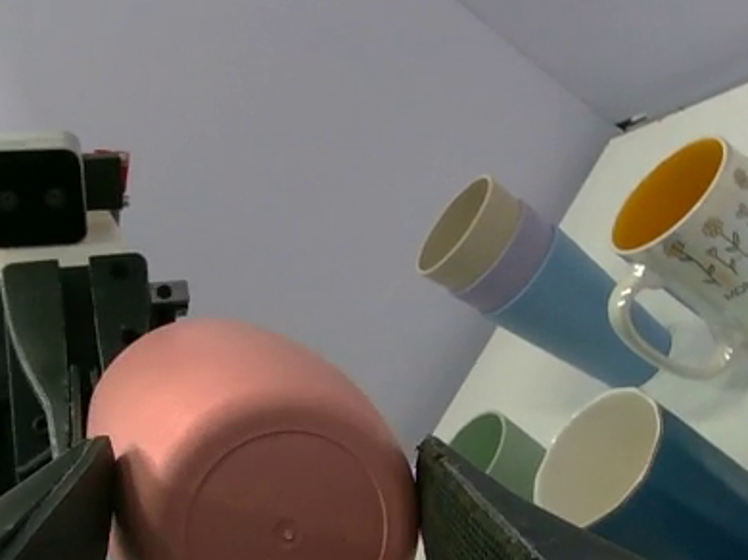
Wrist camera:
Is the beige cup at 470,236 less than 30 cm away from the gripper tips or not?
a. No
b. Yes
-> a
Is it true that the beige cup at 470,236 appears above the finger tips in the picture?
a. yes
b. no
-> a
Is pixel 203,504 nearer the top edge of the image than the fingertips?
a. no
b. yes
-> a
